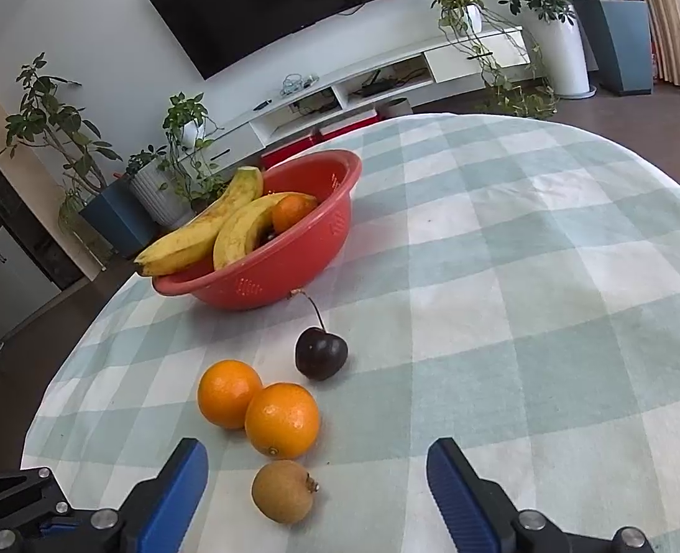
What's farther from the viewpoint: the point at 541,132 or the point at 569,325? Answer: the point at 541,132
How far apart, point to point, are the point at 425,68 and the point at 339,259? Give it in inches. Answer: 78.7 in
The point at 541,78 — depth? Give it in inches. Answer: 62.8 in
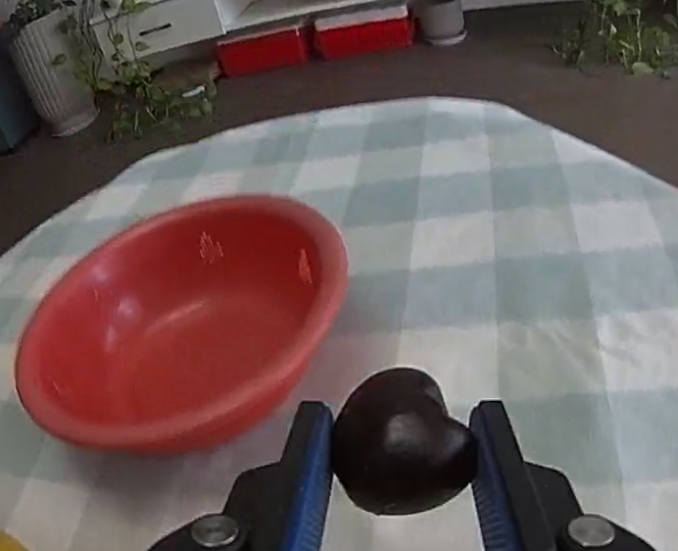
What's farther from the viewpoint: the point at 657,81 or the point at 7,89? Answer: the point at 7,89
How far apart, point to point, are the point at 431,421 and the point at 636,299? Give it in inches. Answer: 9.5 in
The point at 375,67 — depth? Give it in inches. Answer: 76.5 in
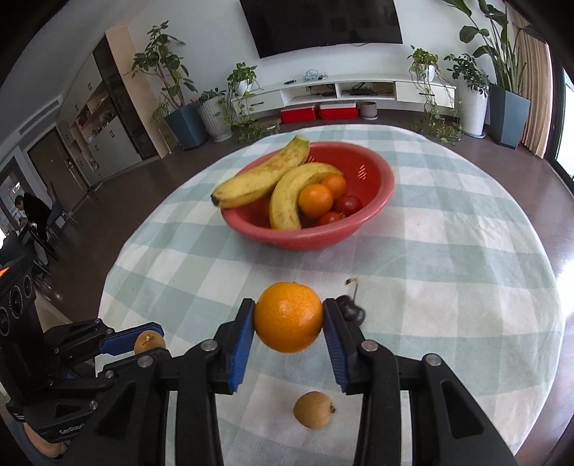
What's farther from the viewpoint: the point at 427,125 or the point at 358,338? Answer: the point at 427,125
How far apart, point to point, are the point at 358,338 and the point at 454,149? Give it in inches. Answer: 68.5 in
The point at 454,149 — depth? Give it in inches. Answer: 44.1 in
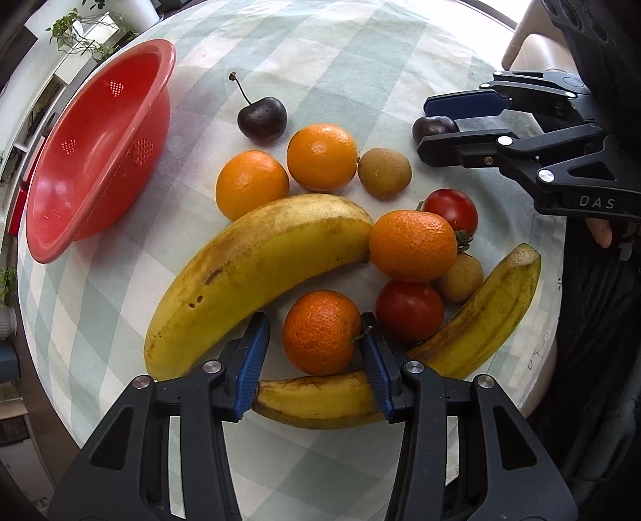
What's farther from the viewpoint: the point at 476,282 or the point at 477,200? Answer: the point at 477,200
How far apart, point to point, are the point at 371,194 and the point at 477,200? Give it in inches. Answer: 2.7 in
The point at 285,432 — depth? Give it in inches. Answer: 4.8 in
